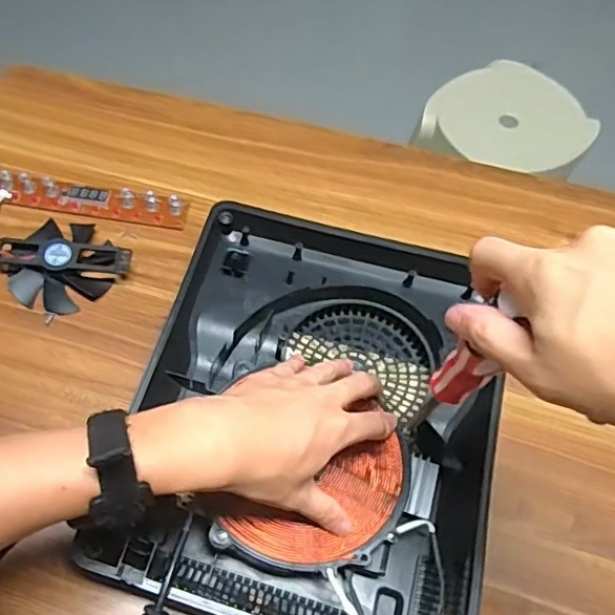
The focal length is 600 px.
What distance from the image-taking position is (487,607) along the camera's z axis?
45.1 centimetres

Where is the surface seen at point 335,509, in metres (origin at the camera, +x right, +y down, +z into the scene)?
(0.016, 0.141, 0.408)

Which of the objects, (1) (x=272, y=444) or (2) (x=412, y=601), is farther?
(2) (x=412, y=601)

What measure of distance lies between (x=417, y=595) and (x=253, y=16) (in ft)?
7.772

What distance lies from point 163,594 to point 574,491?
0.335m

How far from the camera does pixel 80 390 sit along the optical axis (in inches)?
20.28

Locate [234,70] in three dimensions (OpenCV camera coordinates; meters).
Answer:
(-0.313, -0.892, 2.444)

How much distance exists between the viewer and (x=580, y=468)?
517 mm

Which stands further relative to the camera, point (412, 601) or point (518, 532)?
point (518, 532)

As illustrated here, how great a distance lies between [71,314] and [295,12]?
2123 millimetres

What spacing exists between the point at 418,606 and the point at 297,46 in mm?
2273

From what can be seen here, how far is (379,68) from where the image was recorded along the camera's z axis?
7.643ft

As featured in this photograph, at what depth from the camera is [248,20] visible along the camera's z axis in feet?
7.915

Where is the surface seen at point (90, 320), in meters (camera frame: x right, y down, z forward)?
(-0.208, 0.014, 0.543)

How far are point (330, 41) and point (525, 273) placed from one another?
226.4cm

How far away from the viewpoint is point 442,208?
66.4 centimetres

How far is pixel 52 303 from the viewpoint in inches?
21.20

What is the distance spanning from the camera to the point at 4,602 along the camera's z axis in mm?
402

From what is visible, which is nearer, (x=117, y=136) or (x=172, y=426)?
(x=172, y=426)

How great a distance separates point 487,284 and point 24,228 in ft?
1.495

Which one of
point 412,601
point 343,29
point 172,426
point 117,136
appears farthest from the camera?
point 343,29

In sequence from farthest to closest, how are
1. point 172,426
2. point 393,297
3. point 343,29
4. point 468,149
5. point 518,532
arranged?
point 343,29, point 468,149, point 393,297, point 518,532, point 172,426

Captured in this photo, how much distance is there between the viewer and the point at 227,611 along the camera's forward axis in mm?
377
